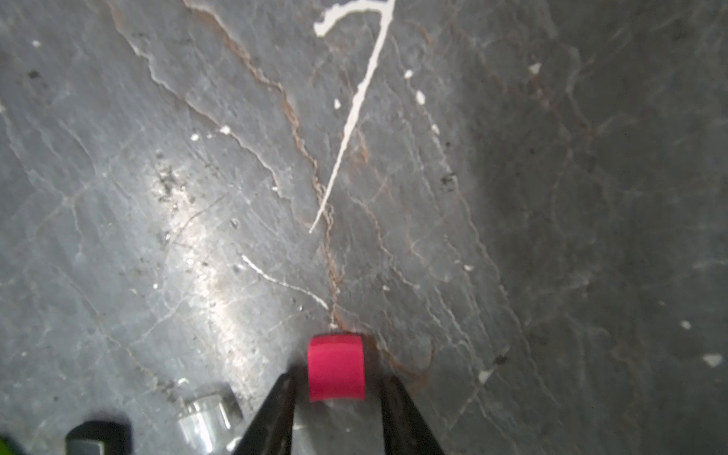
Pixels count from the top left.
pixel (x=299, y=95) depth from viewpoint:
0.08 m
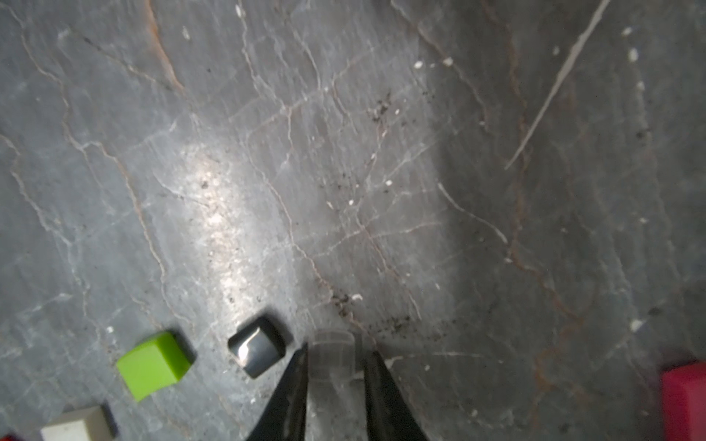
the black cap at (x=258, y=349) depth from viewpoint:
0.09 m
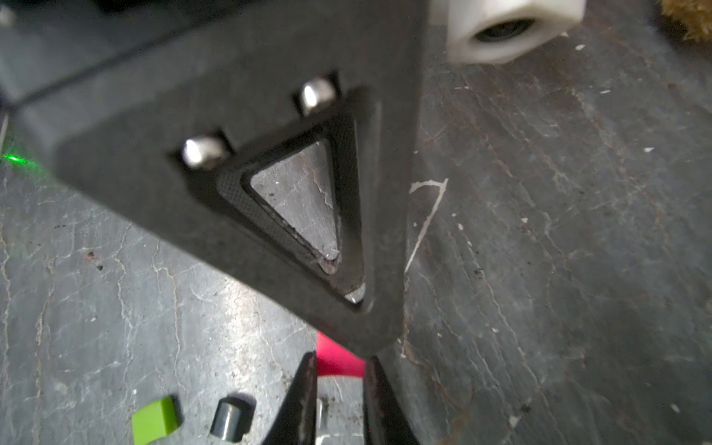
the black cap at (x=231, y=418) depth from viewpoint:
0.13 m
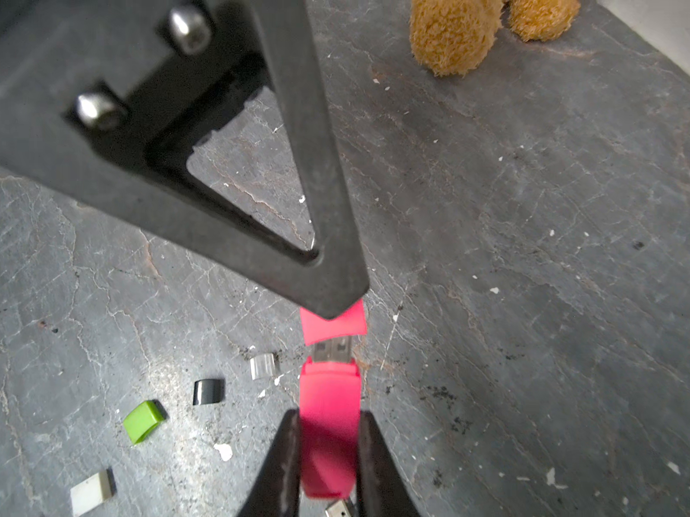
pixel (x=421, y=363) depth from viewpoint:
0.21 m
